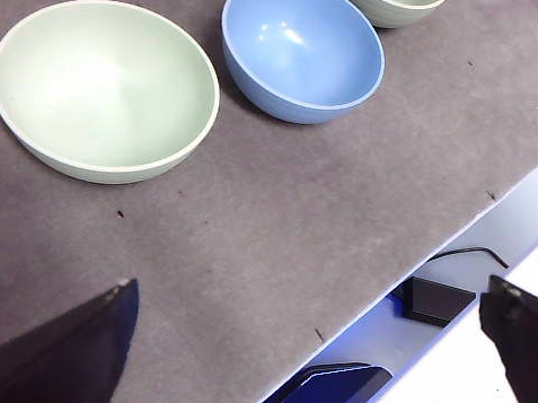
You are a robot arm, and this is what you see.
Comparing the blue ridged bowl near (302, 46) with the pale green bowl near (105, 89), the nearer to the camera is the pale green bowl.
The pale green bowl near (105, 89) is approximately 0.135m in width.
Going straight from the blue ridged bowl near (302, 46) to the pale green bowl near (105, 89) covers 0.180m.
